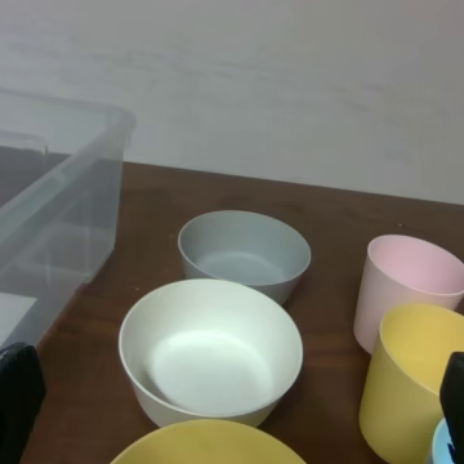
### Seen from the wrist camera, should the robot steer its gripper left or right to approach the pink cup?
right

### If the arm jogs its gripper a bit to the left in the camera image, does that move it toward or away from the pink cup?
away from

